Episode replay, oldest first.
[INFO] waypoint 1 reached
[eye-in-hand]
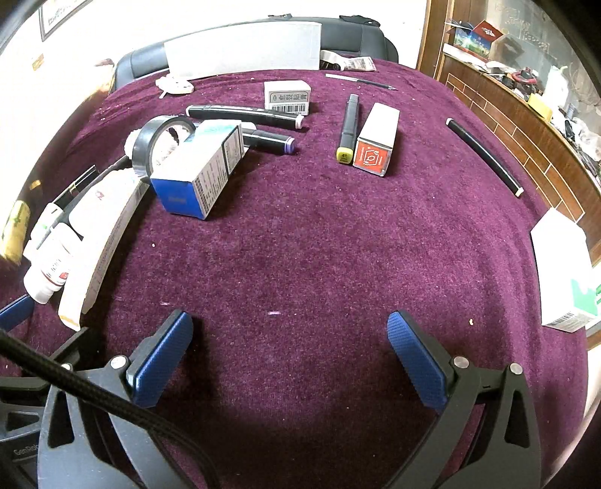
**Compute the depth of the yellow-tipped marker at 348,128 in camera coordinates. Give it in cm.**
18.8

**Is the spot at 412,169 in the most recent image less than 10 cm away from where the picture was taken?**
No.

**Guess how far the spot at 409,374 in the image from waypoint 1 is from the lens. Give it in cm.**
7.8

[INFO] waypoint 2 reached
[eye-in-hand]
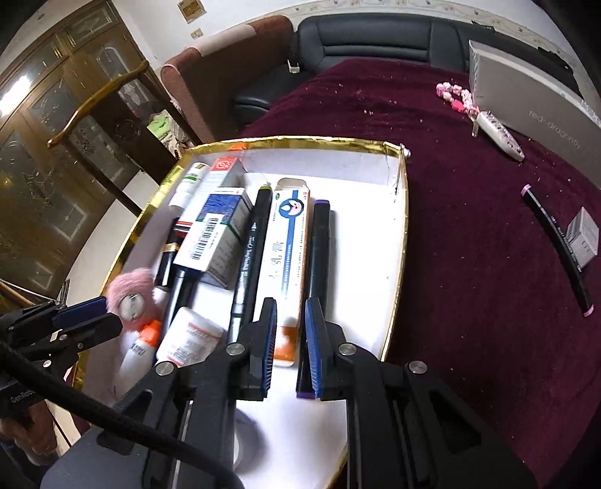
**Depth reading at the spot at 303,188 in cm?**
18.5

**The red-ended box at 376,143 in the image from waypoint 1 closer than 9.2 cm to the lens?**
No.

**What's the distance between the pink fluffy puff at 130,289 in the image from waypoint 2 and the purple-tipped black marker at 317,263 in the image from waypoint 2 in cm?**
14.6

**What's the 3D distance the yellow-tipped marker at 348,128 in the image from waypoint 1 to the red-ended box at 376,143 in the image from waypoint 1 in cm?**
5.0

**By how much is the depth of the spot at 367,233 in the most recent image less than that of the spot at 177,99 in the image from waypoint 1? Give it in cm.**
11.4

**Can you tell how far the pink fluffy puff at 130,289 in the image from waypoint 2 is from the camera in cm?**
14.9

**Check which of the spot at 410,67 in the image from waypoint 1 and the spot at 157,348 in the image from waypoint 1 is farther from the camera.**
spot at 410,67 in the image from waypoint 1

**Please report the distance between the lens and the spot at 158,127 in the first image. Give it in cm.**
12.4

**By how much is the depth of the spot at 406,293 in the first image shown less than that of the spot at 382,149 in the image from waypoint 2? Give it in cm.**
4.9

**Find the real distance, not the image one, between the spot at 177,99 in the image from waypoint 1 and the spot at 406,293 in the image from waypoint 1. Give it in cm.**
39.5

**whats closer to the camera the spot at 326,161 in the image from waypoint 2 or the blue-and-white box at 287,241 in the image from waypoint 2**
blue-and-white box at 287,241 in the image from waypoint 2

